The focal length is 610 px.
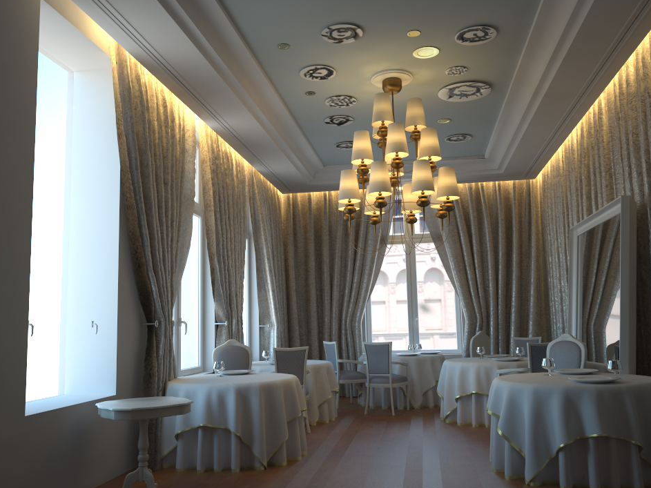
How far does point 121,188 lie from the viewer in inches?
242

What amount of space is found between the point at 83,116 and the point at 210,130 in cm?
249

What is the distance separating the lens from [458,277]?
38.0 feet

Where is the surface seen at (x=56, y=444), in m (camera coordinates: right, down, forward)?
(-2.15, 1.60, 4.88)

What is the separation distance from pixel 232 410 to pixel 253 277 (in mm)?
5357

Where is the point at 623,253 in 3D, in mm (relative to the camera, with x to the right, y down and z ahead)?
(2995, 97, 6178)

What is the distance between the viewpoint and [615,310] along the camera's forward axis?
6.55 metres

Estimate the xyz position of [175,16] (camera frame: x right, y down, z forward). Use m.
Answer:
(-1.31, -2.00, 5.37)

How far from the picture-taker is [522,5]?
5.77 m

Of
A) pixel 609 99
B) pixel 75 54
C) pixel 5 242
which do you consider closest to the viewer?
pixel 5 242

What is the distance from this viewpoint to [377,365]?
949 cm

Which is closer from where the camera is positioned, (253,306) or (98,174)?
(98,174)

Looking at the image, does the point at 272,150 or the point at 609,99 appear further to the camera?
the point at 272,150

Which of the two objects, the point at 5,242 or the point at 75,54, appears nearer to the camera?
the point at 5,242

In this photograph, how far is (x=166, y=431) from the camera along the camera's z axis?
6.14 meters

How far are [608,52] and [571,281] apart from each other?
328 cm

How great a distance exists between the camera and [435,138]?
695 centimetres

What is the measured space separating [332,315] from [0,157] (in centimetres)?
818

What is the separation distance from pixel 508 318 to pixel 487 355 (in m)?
2.67

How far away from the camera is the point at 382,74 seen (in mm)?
7193

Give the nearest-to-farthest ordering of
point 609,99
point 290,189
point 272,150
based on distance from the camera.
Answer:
point 609,99, point 272,150, point 290,189

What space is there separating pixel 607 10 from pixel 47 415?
579 centimetres

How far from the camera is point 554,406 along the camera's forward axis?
202 inches
